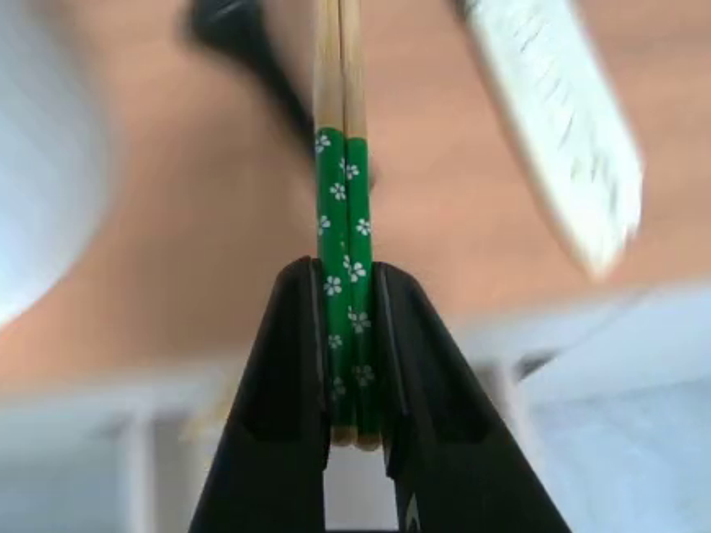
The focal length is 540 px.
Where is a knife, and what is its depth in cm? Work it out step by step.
Pixel: (554, 113)
Endpoints: (518, 146), (616, 102)
Span in the image = sqrt((616 - 518)**2 + (146 - 102)**2) = 107 px
Actual span ~ 4.9 cm
Distance from the camera = focal length * actual span / span in the image = 540 * 4.9 / 107 = 24.7 cm
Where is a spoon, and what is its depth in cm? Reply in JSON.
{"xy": [244, 40], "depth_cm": 28.4}
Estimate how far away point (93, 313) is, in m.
0.245
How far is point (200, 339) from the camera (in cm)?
23.3
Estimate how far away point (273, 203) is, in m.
0.252
